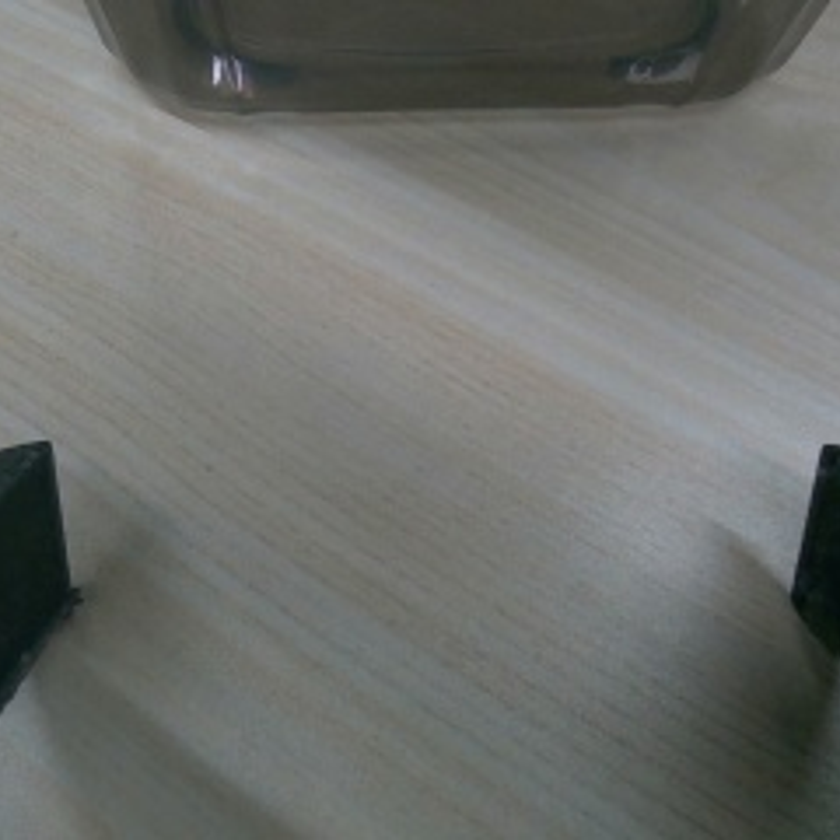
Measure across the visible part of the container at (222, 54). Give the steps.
Actual size ≈ 12.8 cm
Edges: (120, 55), (789, 55)
Size in pixels = 789 − 120 = 669 px
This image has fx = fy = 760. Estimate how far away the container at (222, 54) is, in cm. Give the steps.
Distance from the camera = focal length × actual size / size in pixels = 760 × 12.8 / 669 = 14.5 cm
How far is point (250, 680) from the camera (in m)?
0.09
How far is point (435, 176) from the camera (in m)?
0.13
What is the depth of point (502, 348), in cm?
11.5
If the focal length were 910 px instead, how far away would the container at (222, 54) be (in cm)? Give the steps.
Distance from the camera = focal length × actual size / size in pixels = 910 × 12.8 / 669 = 17.4 cm
